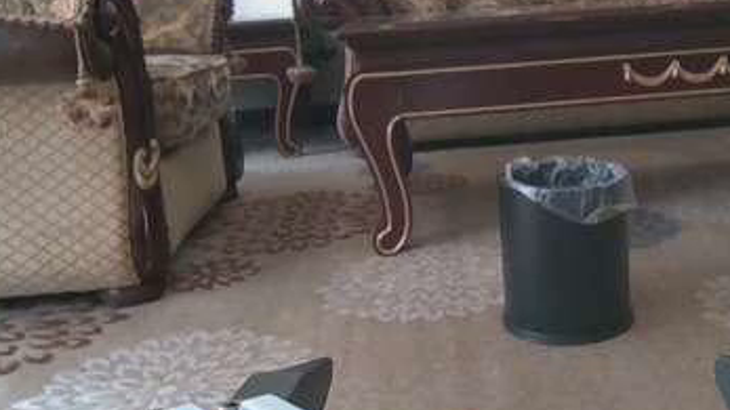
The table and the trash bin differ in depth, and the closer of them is the trash bin.
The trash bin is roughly 21 cm across.
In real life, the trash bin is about 32 cm long.
